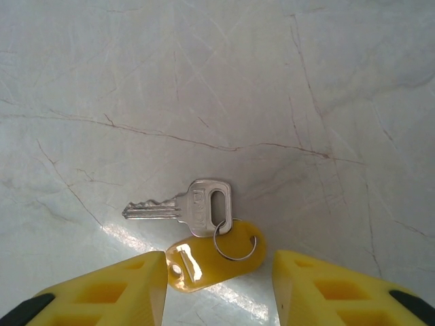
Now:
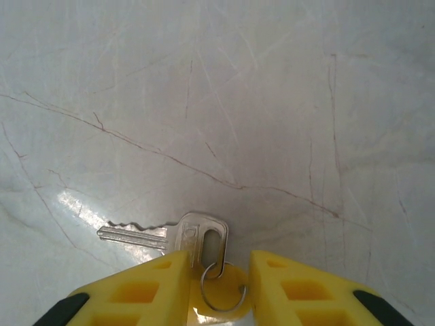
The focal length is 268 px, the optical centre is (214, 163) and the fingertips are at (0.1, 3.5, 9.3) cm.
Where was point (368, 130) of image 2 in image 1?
[338, 73]
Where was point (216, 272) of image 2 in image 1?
[226, 228]
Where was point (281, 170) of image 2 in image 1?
[268, 126]
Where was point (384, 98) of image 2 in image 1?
[346, 41]
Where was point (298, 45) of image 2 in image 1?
[260, 15]
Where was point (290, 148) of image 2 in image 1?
[271, 105]
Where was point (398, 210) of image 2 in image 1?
[384, 139]
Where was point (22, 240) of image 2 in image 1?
[65, 232]
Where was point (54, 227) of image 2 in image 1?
[88, 217]
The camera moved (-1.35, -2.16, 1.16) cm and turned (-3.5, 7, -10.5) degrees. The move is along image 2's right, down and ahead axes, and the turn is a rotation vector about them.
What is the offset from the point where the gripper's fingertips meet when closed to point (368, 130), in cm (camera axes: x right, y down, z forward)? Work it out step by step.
In image 1: (338, 73)
Lens distortion: small
Without the rotation = (338, 73) rotated by (3.5, -7, 10.5) degrees = (317, 80)
Shift in x = 317 - 368 = -51 px
Pixels from centre = 317 - 214 = 103 px
Depth = (focal length * move right - pixels from centre * move ahead) / shift = (268 * (-1.35) - 103 * 1.16) / (-51) = (-361.8 - 119.48) / (-51) = -481.28 / (-51) = 9.4 cm
Right of the camera = (x - centre x) * depth / focal length = (368 - 214) * 9.4 / 268 = 5.4 cm
Down from the camera = (y - centre y) * depth / focal length = (130 - 163) * 9.4 / 268 = -1.2 cm
Offset = (right, down, depth) - fingertips = (5.4, -1.2, 9.4) - (0.1, 3.5, 9.3) = (5.3, -4.7, 0.1) cm
Between the fingers? no
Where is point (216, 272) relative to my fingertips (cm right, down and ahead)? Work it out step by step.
In image 1: (226, 228)
Lens distortion: small
Without the rotation = (226, 228) rotated by (3.5, -7, 10.5) degrees = (183, 209)
Shift in y = 209 - 272 = -63 px
Pixels from centre = 209 - 163 = 46 px
Depth = (focal length * move down - pixels from centre * move ahead) / shift = (268 * (-2.16) - 46 * 1.16) / (-63) = (-578.88 - 53.36) / (-63) = -632.24 / (-63) = 10.0 cm
Right of the camera = (x - centre x) * depth / focal length = (216 - 214) * 10.0 / 268 = 0.1 cm
Down from the camera = (y - centre y) * depth / focal length = (272 - 163) * 10.0 / 268 = 4.1 cm
Offset = (right, down, depth) - fingertips = (0.1, 4.1, 10.0) - (0.1, 3.5, 9.3) = (0.0, 0.6, 0.7) cm
Between the fingers? yes
